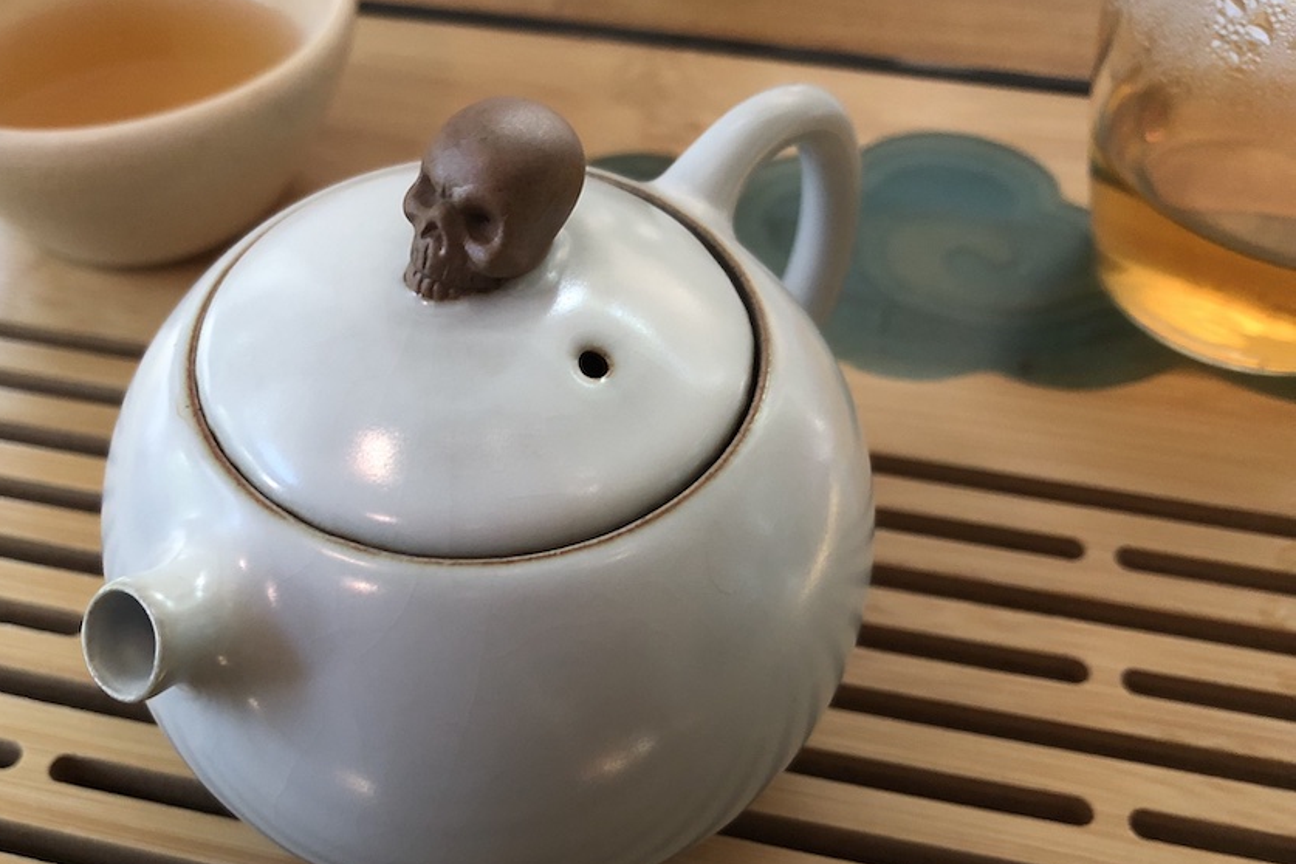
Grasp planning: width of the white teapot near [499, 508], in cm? Around 8.8 centimeters across.
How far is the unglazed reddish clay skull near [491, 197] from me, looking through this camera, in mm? It's roughly 207 millimeters from the lens.
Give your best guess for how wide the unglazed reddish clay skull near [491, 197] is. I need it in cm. Maybe 1.7 centimeters.
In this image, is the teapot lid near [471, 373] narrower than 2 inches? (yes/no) no
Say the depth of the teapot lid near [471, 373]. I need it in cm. It's 21.4 centimeters away.
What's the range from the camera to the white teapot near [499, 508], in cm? 20.9 centimeters from the camera.
